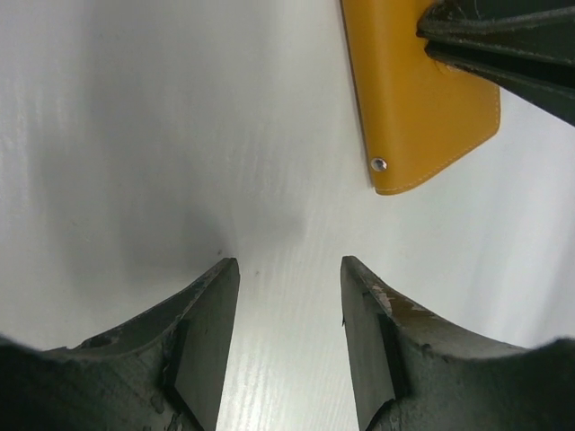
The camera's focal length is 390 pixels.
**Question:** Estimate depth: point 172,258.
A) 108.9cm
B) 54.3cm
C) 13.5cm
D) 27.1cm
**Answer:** C)

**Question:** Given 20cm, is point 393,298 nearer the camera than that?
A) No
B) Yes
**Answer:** B)

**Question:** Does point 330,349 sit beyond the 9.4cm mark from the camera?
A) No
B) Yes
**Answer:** B)

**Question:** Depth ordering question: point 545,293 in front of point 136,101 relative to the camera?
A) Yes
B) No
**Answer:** B)

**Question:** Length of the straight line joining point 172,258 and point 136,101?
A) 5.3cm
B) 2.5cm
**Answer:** A)

